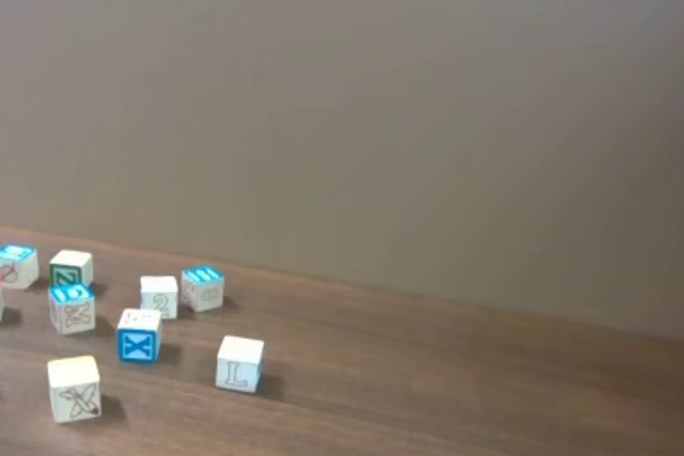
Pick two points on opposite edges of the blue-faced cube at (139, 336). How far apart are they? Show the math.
True size ~ 4.2 cm
Opposite edges: (139, 309), (139, 362)
Size in the image = 362 - 309 = 53 px
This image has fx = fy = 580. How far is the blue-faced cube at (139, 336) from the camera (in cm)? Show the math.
Depth = focal length * true size / size in the image = 580 * 4.2 / 53 = 46.0 cm
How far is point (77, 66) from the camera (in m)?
0.583
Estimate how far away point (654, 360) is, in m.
0.554
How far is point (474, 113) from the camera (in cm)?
54.5
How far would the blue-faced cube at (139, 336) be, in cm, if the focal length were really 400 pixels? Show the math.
Depth = focal length * true size / size in the image = 400 * 4.2 / 53 = 31.7 cm
